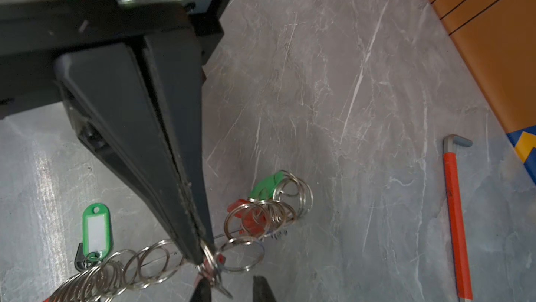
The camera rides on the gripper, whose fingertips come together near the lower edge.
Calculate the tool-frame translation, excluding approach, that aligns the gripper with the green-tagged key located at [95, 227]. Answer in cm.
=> 12.7 centimetres left / 8.3 centimetres down.
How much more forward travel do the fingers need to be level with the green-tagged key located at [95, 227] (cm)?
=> 11.9 centimetres.
